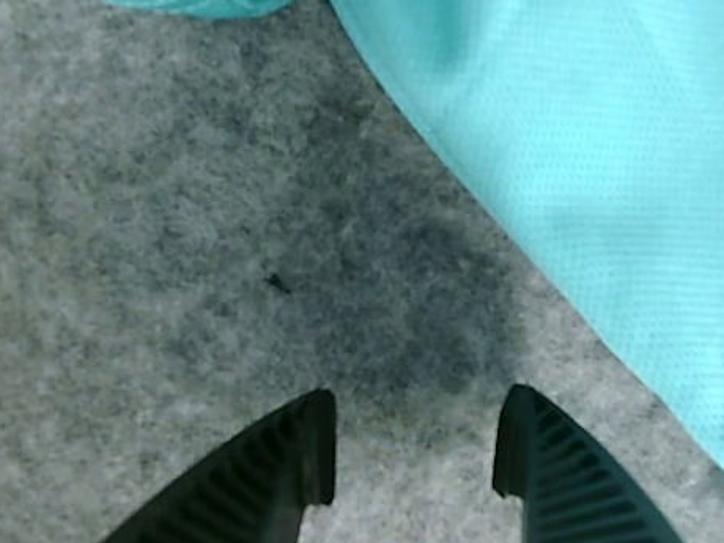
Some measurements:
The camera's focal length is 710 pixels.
Query: Could you estimate how far point (205,387) is from the camera? No need to be exact.
Result: 0.13 metres
Query: I need the actual distance from point (235,402) to point (62,391), not the on-screen one. No need to be exact.
Result: 0.03 metres
Query: Depth to point (59,224), please. No need to be exact.
Result: 0.13 metres
